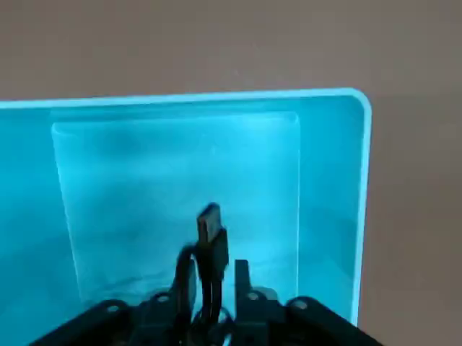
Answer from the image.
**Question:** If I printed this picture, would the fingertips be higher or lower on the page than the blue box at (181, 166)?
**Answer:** Lower.

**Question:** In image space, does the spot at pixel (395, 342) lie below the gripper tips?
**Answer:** Yes.

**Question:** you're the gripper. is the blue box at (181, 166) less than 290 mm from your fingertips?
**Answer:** Yes.

